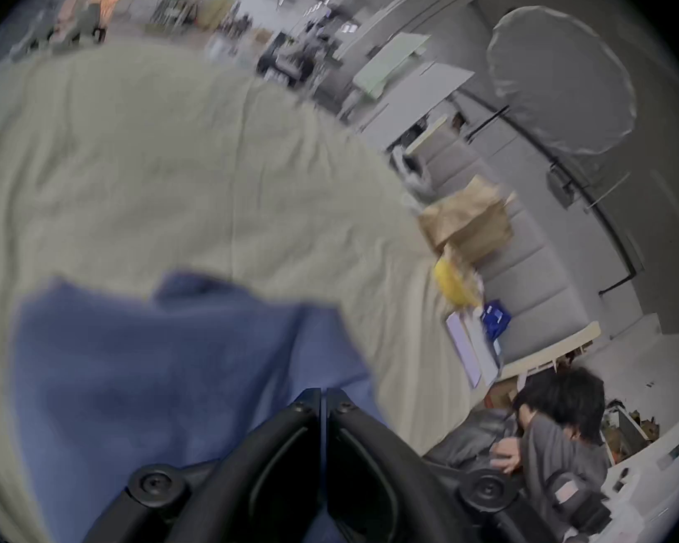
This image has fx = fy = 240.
Tell me the distance from the camera to point (x=224, y=343). [centimeters]
Roughly 13.5 cm
What's the depth to point (x=333, y=263)? [centimeters]
Roughly 27.7 cm
Estimate the camera's range to point (x=269, y=354). [centimeters]
Roughly 15.1 cm
In this image, which is closer: point (x=465, y=191) or point (x=160, y=268)?
Point (x=160, y=268)
How far does point (x=454, y=306) lie from the point of view of this shot? [centimeters]
Roughly 52.4 cm
